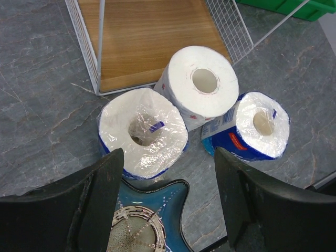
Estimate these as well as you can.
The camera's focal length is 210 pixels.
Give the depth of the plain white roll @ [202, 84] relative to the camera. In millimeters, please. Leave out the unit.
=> 295
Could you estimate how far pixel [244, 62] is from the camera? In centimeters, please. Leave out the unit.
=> 48.9
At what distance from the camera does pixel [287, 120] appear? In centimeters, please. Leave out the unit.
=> 33.3
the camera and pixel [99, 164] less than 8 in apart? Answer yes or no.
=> Yes.
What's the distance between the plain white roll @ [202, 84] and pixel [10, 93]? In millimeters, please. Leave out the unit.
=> 286
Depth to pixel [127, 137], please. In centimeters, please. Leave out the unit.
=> 23.7
